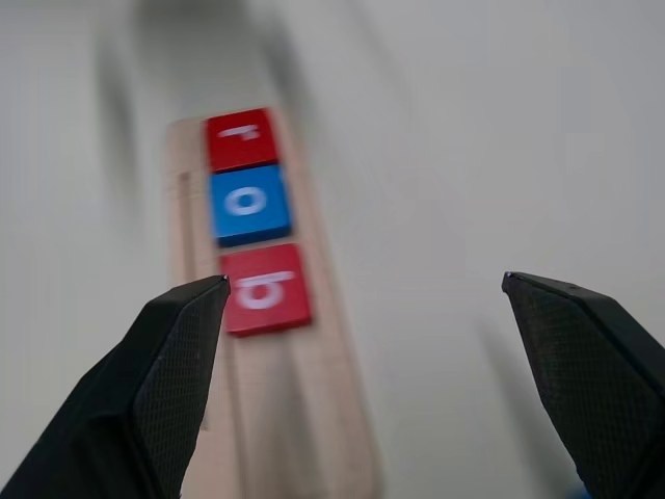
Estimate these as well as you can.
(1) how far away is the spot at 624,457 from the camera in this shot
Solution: Depth: 2.5 in.
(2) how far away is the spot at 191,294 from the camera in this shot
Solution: Depth: 3.2 in.
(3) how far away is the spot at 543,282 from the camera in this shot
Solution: Depth: 3.5 in.
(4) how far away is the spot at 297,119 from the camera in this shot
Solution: Depth: 7.5 in.
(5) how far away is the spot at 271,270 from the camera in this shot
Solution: Depth: 6.0 in.
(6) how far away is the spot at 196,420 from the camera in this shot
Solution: Depth: 3.2 in.
